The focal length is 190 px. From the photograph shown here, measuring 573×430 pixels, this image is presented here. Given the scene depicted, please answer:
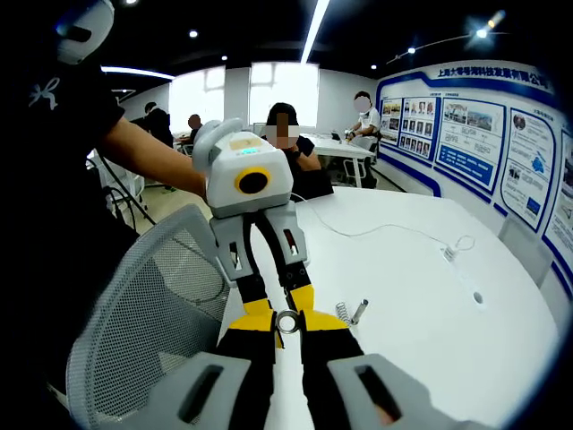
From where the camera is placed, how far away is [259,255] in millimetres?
421

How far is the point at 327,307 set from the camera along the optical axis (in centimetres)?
30.5

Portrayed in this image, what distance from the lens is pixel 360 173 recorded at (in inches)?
95.91

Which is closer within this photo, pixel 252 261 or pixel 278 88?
pixel 252 261

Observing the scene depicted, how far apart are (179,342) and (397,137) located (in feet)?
13.715

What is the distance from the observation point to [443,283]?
0.330 metres

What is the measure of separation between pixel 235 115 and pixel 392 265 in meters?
4.799

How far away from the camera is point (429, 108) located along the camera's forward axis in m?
1.965

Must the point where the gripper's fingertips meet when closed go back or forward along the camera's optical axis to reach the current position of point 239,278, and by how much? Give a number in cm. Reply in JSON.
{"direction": "forward", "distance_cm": 2.3}

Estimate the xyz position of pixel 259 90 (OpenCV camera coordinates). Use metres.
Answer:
(-0.738, -3.187, 3.706)

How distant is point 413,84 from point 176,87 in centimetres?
550.7

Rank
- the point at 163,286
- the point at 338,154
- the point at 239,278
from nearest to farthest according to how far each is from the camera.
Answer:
the point at 239,278, the point at 163,286, the point at 338,154

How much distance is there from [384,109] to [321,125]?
1.603m

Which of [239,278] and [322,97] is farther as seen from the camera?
[322,97]

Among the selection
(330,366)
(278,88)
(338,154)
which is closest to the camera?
(330,366)

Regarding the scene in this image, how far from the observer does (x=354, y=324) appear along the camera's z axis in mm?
271

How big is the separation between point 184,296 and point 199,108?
512.5 centimetres

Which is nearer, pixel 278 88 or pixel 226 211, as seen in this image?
pixel 226 211

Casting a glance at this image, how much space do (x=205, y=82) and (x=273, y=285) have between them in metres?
5.246

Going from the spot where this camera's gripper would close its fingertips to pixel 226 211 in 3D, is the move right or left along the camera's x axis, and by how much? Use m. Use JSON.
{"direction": "left", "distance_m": 0.060}

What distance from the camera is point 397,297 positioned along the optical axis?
1.031ft

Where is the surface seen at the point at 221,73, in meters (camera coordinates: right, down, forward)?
(-1.700, -3.721, 3.389)

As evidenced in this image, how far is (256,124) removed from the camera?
3436 millimetres

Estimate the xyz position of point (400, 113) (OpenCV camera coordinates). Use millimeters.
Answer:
(2198, -2162, 2815)

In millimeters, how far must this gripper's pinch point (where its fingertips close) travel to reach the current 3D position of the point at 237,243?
75

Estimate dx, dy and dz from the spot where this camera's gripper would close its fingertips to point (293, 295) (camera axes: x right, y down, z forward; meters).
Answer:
(-0.001, -0.001, 0.024)

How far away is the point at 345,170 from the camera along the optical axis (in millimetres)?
2418
